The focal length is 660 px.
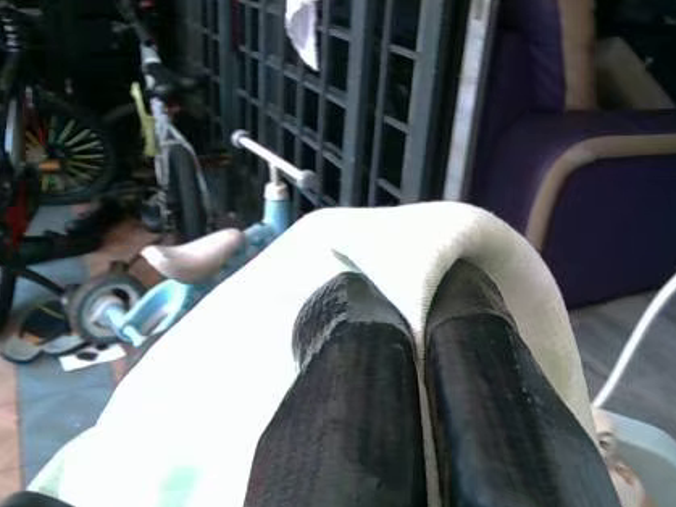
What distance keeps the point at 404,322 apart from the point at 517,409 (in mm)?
19

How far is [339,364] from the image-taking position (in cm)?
6.8

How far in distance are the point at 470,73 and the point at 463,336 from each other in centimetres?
120.6

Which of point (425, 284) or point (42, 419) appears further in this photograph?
point (42, 419)

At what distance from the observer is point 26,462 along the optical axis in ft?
3.899

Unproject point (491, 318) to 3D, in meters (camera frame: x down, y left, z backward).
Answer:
(0.007, -0.017, -0.074)

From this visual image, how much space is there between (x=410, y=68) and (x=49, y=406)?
97.7 centimetres

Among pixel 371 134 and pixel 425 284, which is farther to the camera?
pixel 371 134

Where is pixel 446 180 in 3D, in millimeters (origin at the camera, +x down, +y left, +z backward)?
(-150, -219, -1325)

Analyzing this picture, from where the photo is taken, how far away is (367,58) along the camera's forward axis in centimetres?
126.9

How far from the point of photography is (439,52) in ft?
3.821

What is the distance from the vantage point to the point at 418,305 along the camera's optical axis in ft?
0.258

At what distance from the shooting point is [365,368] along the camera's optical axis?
0.222 ft

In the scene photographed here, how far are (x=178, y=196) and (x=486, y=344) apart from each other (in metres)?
1.651

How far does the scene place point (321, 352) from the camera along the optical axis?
0.072 metres

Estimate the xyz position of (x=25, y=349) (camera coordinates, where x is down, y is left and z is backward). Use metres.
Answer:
(0.210, 0.686, -1.445)

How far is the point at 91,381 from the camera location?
1.387m

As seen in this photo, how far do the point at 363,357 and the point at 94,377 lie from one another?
57.22 inches

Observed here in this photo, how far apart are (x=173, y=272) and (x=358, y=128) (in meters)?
0.478

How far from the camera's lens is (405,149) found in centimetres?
128.6
